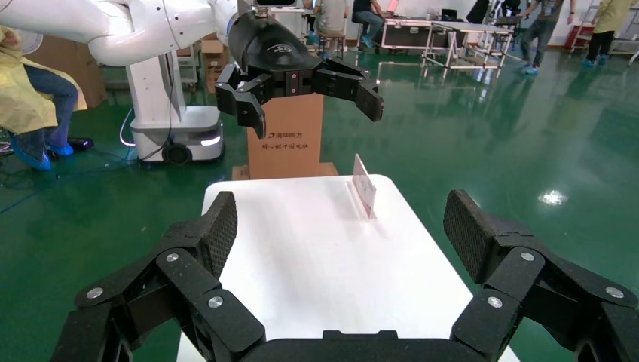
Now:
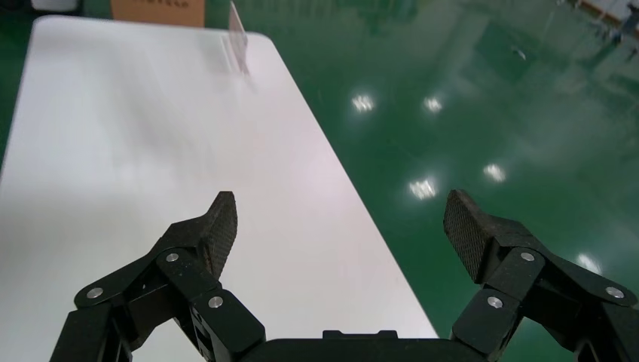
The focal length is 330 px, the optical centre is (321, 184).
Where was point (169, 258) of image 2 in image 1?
on the gripper
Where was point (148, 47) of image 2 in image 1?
[286, 200]
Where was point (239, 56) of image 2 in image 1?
[365, 202]
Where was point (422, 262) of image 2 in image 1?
out of view
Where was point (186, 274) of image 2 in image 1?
on the gripper
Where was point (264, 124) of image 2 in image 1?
[400, 272]
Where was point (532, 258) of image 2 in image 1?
on the gripper
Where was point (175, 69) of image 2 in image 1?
[310, 220]
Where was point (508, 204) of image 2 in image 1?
out of view
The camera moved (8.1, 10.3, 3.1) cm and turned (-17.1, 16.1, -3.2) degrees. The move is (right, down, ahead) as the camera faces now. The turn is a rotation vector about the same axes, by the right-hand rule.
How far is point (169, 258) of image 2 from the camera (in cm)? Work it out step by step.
Match in image 1: it moves with the camera, so can't triangulate
Depth by eye: about 10.1 cm
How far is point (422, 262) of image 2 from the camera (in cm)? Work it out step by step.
Match in image 1: out of view, so can't triangulate
Depth by eye: about 129.8 cm
